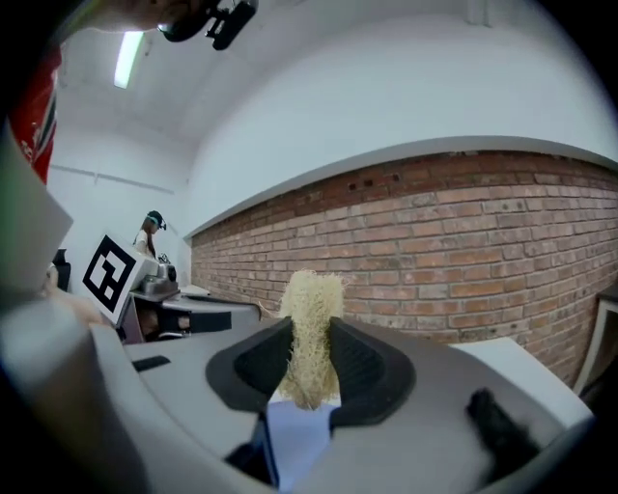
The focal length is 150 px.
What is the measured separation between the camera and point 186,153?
1.890 meters

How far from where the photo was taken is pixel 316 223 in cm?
73.9

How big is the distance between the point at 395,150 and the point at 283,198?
0.655 m

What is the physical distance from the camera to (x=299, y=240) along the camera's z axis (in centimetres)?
78.4

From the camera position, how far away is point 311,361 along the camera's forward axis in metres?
0.099

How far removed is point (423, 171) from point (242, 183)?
103.2 centimetres

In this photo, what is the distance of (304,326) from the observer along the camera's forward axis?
101 millimetres

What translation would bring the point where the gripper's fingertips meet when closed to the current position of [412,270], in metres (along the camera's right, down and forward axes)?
(0.401, 0.037, 0.384)

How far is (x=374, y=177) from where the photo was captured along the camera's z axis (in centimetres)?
59.4

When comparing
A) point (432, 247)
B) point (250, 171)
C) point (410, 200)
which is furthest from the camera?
point (250, 171)

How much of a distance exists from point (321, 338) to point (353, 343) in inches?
1.39

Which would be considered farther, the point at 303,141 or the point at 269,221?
the point at 269,221

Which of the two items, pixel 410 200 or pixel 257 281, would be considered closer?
pixel 410 200

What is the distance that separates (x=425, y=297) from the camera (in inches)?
17.84

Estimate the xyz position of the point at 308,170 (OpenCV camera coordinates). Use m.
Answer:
(-0.008, -0.348, 0.613)

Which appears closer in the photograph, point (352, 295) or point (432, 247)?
point (432, 247)

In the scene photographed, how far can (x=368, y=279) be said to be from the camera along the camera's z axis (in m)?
0.579

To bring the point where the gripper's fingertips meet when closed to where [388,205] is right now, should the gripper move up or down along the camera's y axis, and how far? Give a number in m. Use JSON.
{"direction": "up", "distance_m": 0.227}

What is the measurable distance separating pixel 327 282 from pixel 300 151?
0.732 metres

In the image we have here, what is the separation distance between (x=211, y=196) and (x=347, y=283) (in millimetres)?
1400

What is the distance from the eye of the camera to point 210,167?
1345mm

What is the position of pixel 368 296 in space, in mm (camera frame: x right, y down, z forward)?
(243, 207, 570)

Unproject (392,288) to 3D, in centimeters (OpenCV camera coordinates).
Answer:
(32.6, 16.2, 52.4)

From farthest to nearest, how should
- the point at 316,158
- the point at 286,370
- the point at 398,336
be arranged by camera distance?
the point at 316,158 → the point at 286,370 → the point at 398,336

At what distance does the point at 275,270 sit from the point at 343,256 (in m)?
0.432

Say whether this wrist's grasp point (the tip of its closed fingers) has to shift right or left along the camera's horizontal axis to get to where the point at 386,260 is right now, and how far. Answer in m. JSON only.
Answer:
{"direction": "right", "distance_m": 0.315}

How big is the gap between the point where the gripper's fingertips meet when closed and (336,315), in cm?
2.8
